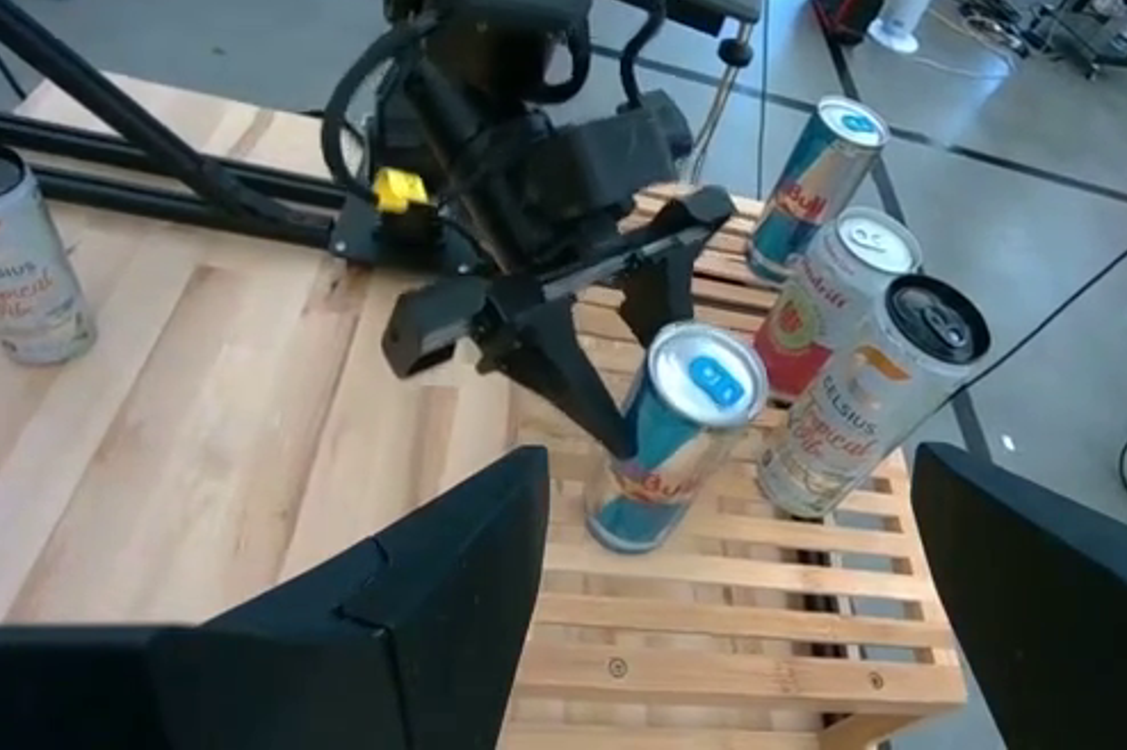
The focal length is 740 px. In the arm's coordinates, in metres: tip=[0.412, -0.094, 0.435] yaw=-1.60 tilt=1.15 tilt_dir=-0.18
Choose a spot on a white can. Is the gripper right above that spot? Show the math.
White can: pixel (890, 377)
Where the gripper would land: below the picture
Gap right in the picture ≈ 0.138 m
Gap up in the picture ≈ 0.163 m
Picture right, in the arm's axes = (cos(yaw), sin(yaw)) = (cos(-1.60), sin(-1.60)) = (-0.029, -1.000)
Picture up, in the arm's axes = (-sin(yaw), cos(yaw)) = (1.000, -0.029)
Move = gap right × picture right + gap up × picture up = 0.138 × (-0.029, -1.000) + 0.163 × (1.000, -0.029) = (0.159, -0.143) m
Target = tip + move = (0.412, -0.094) + (0.159, -0.143) = (0.571, -0.237) m
Distance to move = √(0.159² + (-0.143)²) = 0.214 m
Lined up (within 0.02 m)? 0.214 ≥ 0.02, so no
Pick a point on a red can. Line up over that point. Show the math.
Red can: pixel (865, 251)
Where the gripper would land: below the picture
Gap right in the picture ≈ 0.153 m
Gap up in the picture ≈ 0.272 m
Picture right, in the arm's axes = (cos(yaw), sin(yaw)) = (cos(-1.60), sin(-1.60)) = (-0.029, -1.000)
Picture up, in the arm's axes = (-sin(yaw), cos(yaw)) = (1.000, -0.029)
Move = gap right × picture right + gap up × picture up = 0.153 × (-0.029, -1.000) + 0.272 × (1.000, -0.029) = (0.268, -0.161) m
Target = tip + move = (0.412, -0.094) + (0.268, -0.161) = (0.680, -0.255) m
Distance to move = √(0.268² + (-0.161)²) = 0.313 m
Lined up before the move (within 0.02 m)? 0.313 ≥ 0.02, so no
